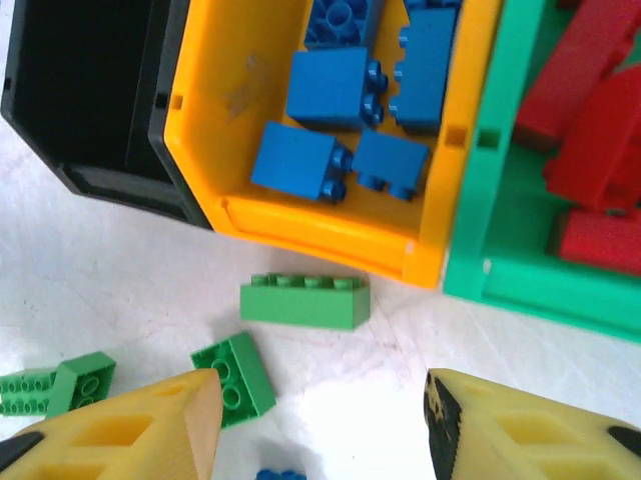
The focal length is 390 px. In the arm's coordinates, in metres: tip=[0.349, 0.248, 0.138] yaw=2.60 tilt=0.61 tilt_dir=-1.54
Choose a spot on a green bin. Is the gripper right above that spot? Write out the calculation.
Green bin: pixel (481, 180)
Spot straight below the gripper: (405, 316)
Error right in the image ≈ 0.037 m
Error up in the image ≈ 0.055 m
Image right, in the arm's axes = (cos(yaw), sin(yaw)) = (cos(2.60), sin(2.60)) = (-0.857, 0.516)
Image up, in the arm's axes = (-sin(yaw), cos(yaw)) = (-0.516, -0.857)
Move = error right × image right + error up × image up = 0.037 × (-0.857, 0.516) + 0.055 × (-0.516, -0.857) = (-0.060, -0.028) m
Target = tip + move = (0.349, 0.248) + (-0.060, -0.028) = (0.289, 0.220) m
Length of the move = √((-0.060)² + (-0.028)²) = 0.066 m
Lined up (within 0.02 m)? 0.066 ≥ 0.02, so no
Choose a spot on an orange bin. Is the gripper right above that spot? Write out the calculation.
Orange bin: pixel (214, 120)
Spot straight below the gripper: (405, 316)
Error right in the image ≈ -0.074 m
Error up in the image ≈ 0.096 m
Image right, in the arm's axes = (cos(yaw), sin(yaw)) = (cos(2.60), sin(2.60)) = (-0.857, 0.516)
Image up, in the arm's axes = (-sin(yaw), cos(yaw)) = (-0.516, -0.857)
Move = error right × image right + error up × image up = -0.074 × (-0.857, 0.516) + 0.096 × (-0.516, -0.857) = (0.014, -0.120) m
Target = tip + move = (0.349, 0.248) + (0.014, -0.120) = (0.363, 0.128) m
Length of the move = √(0.014² + (-0.120)²) = 0.121 m
Lined up (within 0.02 m)? 0.121 ≥ 0.02, so no
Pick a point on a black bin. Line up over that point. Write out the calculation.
Black bin: pixel (100, 180)
Spot straight below the gripper: (405, 316)
Error right in the image ≈ -0.177 m
Error up in the image ≈ 0.083 m
Image right, in the arm's axes = (cos(yaw), sin(yaw)) = (cos(2.60), sin(2.60)) = (-0.857, 0.516)
Image up, in the arm's axes = (-sin(yaw), cos(yaw)) = (-0.516, -0.857)
Move = error right × image right + error up × image up = -0.177 × (-0.857, 0.516) + 0.083 × (-0.516, -0.857) = (0.109, -0.162) m
Target = tip + move = (0.349, 0.248) + (0.109, -0.162) = (0.458, 0.086) m
Length of the move = √(0.109² + (-0.162)²) = 0.195 m
Lined up already (within 0.02 m)? 0.195 ≥ 0.02, so no
